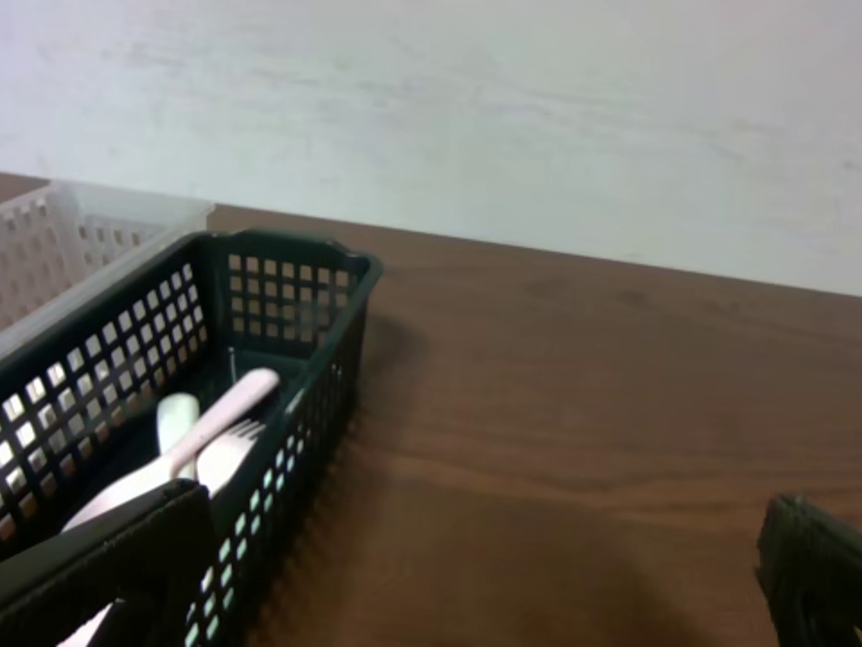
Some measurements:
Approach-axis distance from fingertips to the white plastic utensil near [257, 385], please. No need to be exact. about 24 centimetres
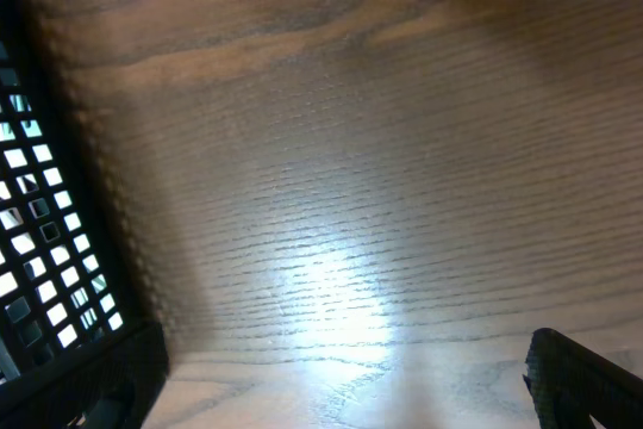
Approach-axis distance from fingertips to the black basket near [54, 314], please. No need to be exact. about 7 centimetres
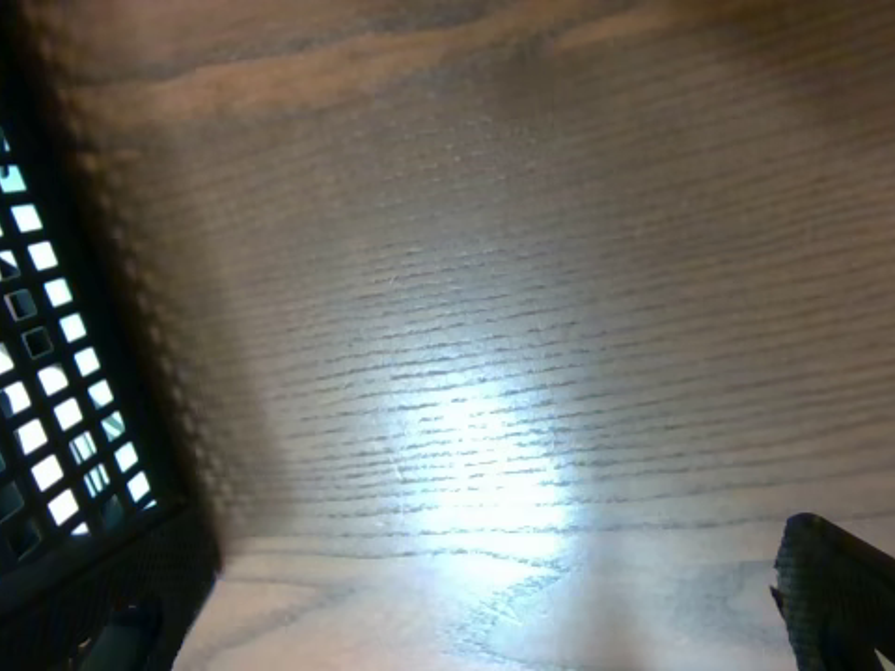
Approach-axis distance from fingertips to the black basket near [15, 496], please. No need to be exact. about 6 centimetres
